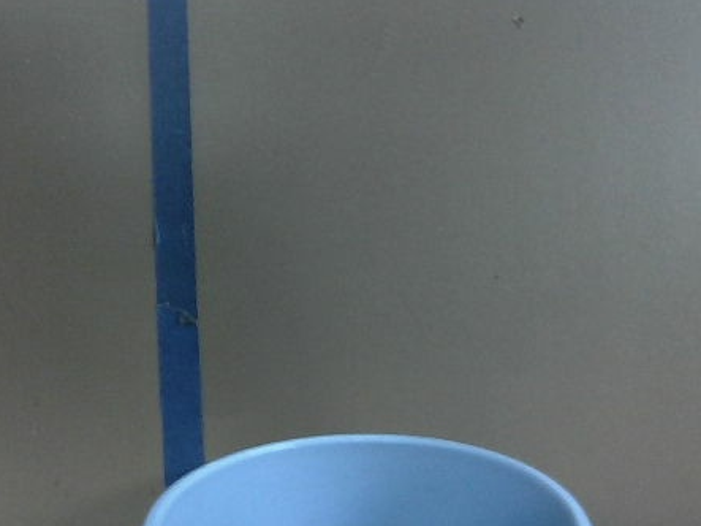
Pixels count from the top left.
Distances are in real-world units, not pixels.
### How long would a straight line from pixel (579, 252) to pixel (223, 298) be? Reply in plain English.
Somewhere around 9 centimeters.

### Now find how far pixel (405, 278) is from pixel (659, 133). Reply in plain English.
About 8 centimeters apart.

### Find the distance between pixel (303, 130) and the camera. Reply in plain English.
Pixel (303, 130) sits about 19 centimeters away.

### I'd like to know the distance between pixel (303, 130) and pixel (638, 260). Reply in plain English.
10 centimeters or so.

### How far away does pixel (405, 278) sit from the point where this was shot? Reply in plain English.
19 centimeters.

